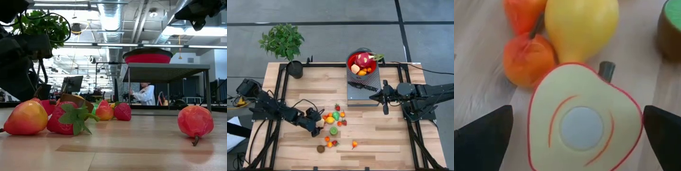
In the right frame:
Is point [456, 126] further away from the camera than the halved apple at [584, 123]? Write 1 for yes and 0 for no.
1

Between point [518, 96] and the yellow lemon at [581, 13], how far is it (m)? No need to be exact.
0.06 m

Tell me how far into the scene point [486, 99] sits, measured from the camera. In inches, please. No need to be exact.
5 in

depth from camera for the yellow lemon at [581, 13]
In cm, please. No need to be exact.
10 cm

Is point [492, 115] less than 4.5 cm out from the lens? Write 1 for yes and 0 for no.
0

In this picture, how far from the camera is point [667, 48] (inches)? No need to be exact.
5 in

